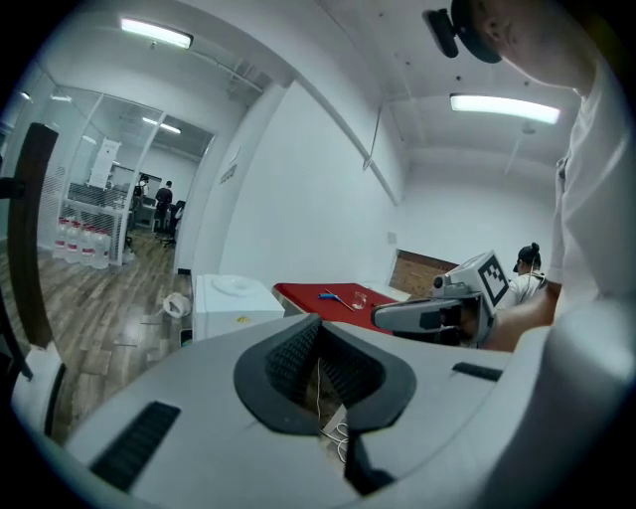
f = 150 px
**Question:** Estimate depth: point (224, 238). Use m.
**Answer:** Roughly 0.740 m

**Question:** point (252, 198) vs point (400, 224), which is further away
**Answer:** Point (400, 224)

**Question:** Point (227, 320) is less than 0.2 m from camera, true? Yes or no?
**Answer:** No

